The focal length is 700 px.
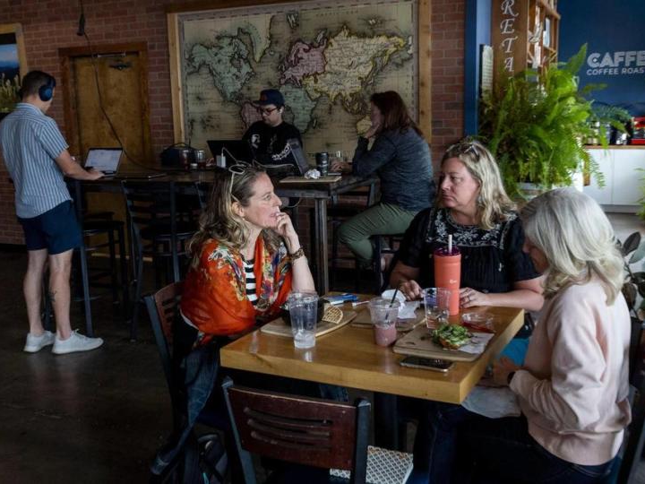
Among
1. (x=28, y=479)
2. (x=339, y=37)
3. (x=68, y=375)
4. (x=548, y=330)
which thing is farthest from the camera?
(x=339, y=37)

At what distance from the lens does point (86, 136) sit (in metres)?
7.04

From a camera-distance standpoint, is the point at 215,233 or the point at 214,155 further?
the point at 214,155

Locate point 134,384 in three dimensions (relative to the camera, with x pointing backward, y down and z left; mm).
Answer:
(-3750, 768, 1009)

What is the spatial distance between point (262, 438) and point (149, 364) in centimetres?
265

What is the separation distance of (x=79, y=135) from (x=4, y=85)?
1.03 meters

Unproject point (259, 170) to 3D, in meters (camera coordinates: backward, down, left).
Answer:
(-2.56, -0.26, 0.23)

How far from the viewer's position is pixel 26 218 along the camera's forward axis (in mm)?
4100

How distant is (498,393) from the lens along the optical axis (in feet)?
6.30

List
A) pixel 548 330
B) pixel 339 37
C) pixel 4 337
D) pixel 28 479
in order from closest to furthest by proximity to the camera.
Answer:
1. pixel 548 330
2. pixel 28 479
3. pixel 4 337
4. pixel 339 37

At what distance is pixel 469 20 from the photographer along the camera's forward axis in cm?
527

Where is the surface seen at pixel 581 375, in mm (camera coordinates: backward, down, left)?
(-1620, 313, -605)

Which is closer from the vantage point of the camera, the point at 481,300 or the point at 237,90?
the point at 481,300

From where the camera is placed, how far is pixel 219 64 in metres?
6.25

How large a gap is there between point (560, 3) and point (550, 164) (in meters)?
4.74

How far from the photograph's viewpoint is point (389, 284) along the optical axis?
2832 mm

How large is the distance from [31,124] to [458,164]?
2576mm

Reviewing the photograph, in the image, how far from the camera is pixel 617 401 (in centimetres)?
176

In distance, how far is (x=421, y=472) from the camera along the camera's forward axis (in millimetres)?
1889

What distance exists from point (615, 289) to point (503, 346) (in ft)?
1.30

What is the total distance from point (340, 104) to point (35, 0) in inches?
136

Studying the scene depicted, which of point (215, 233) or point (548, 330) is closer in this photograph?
point (548, 330)

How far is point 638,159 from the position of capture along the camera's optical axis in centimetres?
820
